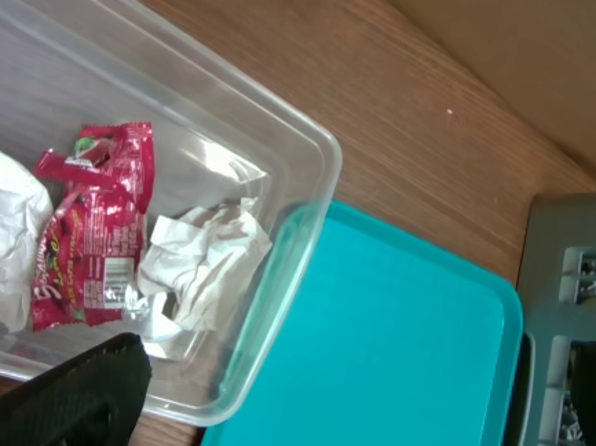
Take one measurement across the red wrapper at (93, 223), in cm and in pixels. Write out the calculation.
Actual span ~ 12.5 cm
Opposite edges: (91, 325), (95, 127)
Span in pixels = sqrt((95 - 91)**2 + (325 - 127)**2) = 198 px
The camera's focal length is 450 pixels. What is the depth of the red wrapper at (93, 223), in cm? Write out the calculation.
Distance from the camera = focal length * actual span / span in pixels = 450 * 12.5 / 198 = 28.4 cm
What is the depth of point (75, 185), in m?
0.273
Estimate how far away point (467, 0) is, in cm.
43.0
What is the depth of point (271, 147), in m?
0.353
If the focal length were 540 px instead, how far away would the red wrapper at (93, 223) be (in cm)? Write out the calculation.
Distance from the camera = focal length * actual span / span in pixels = 540 * 12.5 / 198 = 34.1 cm
